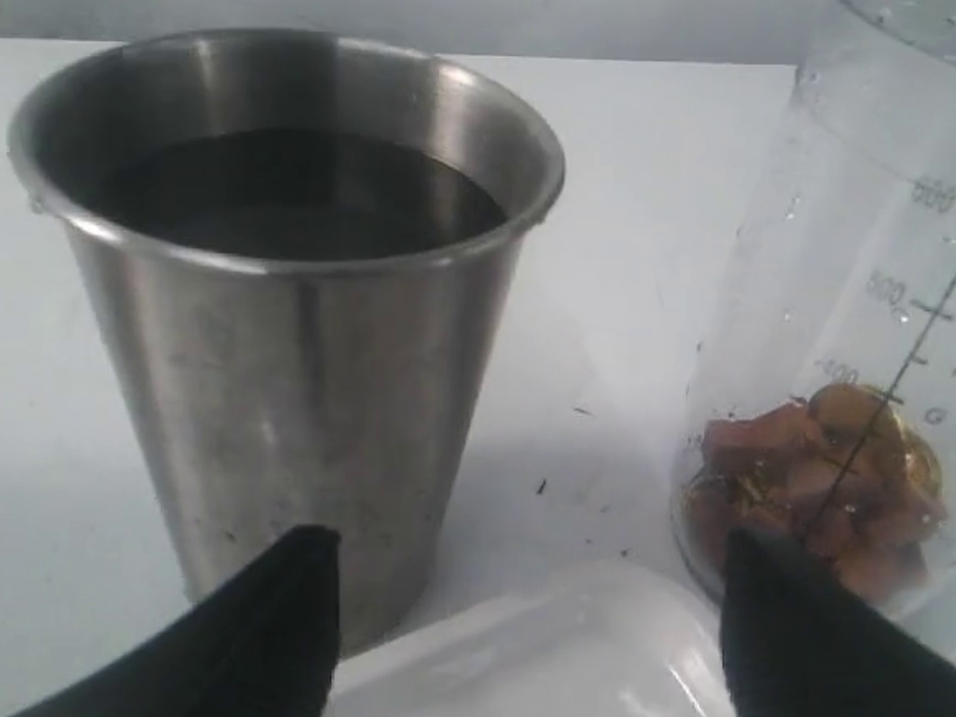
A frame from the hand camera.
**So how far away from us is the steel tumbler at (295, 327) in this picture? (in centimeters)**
about 11.9 centimeters

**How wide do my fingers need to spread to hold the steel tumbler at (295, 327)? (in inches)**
about 2.9 inches

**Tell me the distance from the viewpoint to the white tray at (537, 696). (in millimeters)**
about 194 millimeters

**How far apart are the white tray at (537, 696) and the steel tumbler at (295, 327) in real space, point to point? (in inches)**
about 4.7 inches

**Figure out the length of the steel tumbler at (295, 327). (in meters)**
about 0.104 meters

